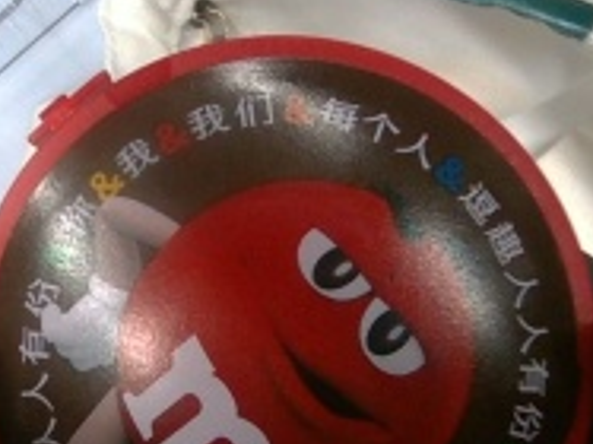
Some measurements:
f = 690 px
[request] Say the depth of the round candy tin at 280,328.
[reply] 0.075 m
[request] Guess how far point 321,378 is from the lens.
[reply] 0.075 m
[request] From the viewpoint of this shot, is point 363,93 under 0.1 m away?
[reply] yes
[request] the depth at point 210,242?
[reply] 0.073 m
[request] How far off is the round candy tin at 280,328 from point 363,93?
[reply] 0.026 m
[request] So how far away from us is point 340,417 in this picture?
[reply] 0.076 m
